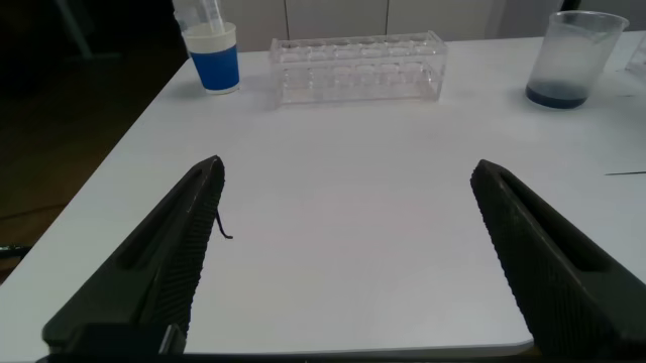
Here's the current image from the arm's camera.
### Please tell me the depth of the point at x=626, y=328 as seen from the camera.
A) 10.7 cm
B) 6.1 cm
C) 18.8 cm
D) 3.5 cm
B

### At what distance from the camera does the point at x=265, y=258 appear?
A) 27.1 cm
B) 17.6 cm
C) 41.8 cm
A

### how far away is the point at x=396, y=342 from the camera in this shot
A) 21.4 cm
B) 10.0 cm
A

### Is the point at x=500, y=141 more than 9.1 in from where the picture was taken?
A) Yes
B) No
A

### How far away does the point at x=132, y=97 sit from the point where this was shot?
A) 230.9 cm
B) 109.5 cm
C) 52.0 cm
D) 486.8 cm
A

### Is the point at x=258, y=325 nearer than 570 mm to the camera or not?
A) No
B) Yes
B

